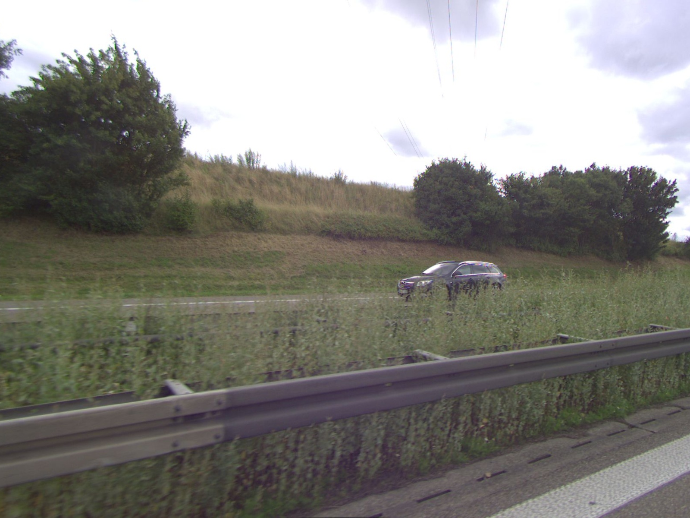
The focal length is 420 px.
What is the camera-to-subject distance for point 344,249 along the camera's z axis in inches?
943

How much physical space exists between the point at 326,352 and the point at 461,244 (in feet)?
91.3

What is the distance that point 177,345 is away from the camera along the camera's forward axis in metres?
3.89

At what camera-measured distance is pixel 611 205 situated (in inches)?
1587

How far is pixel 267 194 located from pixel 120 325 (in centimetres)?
2536

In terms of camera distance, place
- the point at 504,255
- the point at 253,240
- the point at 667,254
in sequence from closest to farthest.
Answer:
the point at 253,240
the point at 504,255
the point at 667,254

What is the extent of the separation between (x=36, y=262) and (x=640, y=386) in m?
18.4

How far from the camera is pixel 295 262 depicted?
70.0 feet

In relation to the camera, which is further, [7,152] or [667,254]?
[667,254]

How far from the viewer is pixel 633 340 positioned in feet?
15.0

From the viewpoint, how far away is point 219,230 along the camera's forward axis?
21.4m

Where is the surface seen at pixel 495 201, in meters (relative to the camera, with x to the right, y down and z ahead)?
(10.59, -3.88, 29.85)

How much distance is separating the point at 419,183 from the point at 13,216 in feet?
79.8

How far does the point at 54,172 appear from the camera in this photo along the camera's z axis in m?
16.8

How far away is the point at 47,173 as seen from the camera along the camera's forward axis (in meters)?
16.8

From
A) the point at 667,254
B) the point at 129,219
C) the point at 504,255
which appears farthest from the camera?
the point at 667,254

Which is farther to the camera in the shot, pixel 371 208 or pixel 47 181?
pixel 371 208

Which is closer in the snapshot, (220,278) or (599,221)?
(220,278)

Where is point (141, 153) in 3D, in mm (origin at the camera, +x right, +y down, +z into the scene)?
(-8468, -4200, 17663)

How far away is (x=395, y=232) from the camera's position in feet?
89.4

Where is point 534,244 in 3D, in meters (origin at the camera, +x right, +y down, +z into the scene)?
(15.33, -1.12, 34.28)

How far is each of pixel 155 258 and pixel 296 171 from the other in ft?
56.3

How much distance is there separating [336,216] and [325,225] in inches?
60.2
